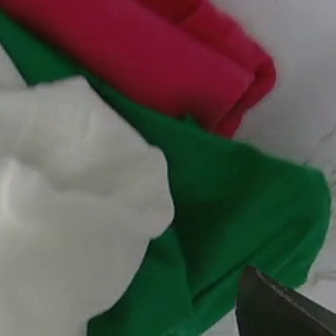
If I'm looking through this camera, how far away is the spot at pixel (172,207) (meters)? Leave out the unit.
0.191
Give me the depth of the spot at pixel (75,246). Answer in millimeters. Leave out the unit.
181
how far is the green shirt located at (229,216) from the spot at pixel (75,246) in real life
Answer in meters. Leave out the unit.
0.059
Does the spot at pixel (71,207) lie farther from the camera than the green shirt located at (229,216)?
no
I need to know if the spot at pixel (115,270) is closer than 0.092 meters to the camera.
no
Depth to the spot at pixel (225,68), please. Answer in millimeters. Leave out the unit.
216
